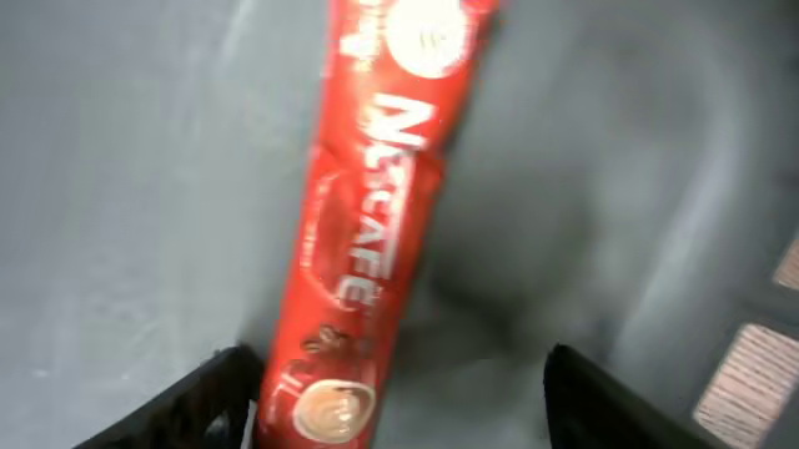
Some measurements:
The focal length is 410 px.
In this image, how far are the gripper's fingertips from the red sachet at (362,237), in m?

0.036 meters

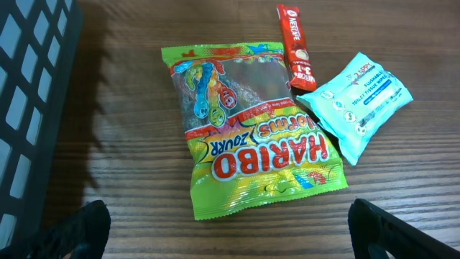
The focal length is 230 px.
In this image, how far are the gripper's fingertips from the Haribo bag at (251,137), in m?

0.109 meters

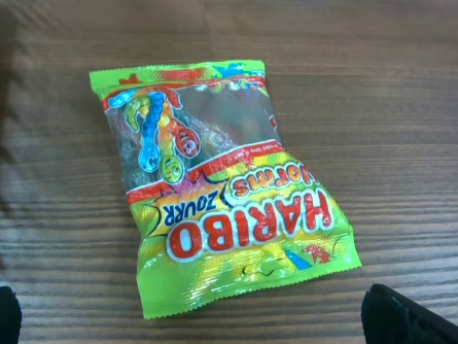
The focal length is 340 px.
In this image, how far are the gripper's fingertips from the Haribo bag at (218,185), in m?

0.113 meters

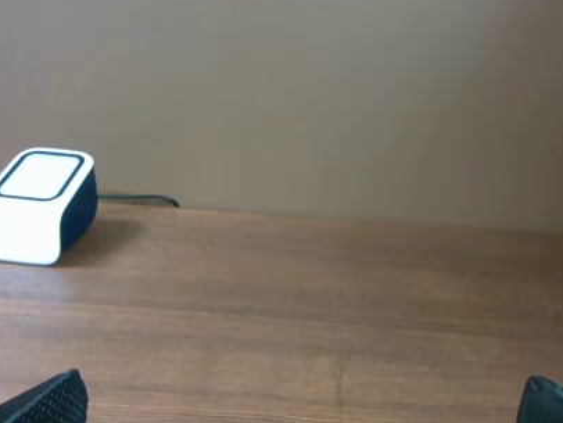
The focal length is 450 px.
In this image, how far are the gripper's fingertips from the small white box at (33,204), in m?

0.449 meters

